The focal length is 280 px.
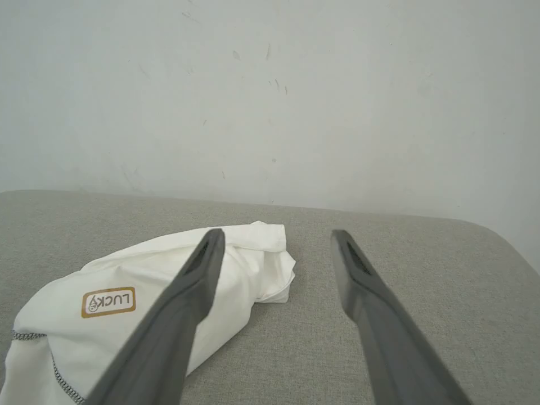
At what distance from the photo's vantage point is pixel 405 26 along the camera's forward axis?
0.460 meters

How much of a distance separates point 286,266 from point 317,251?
0.092 meters

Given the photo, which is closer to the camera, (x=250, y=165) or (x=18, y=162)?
(x=250, y=165)

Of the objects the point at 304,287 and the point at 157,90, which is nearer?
the point at 304,287

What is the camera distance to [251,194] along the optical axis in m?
0.696

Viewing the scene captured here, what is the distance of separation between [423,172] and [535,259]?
41.7cm

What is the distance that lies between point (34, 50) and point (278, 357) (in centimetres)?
77.2

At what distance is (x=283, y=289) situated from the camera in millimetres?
317

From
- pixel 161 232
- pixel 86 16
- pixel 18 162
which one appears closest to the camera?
pixel 161 232

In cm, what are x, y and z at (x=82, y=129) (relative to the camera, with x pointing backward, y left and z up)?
(-67.4, 45.2, 17.7)

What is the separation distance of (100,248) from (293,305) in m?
0.291

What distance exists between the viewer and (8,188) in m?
0.819

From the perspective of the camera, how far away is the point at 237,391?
0.255 meters

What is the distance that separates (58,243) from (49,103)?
1.374ft

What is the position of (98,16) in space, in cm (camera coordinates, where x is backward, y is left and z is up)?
(-53.2, 33.4, 36.2)

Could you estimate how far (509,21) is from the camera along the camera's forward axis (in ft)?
1.405

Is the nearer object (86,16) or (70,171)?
(86,16)

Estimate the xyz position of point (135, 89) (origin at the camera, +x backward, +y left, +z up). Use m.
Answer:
(-0.599, 0.290, 0.244)

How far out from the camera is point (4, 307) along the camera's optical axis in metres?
0.325

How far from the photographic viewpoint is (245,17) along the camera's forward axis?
1.619ft

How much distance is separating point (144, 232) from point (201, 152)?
0.882 feet

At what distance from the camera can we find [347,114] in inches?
21.81

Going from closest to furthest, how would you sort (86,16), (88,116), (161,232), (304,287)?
(304,287) < (161,232) < (86,16) < (88,116)
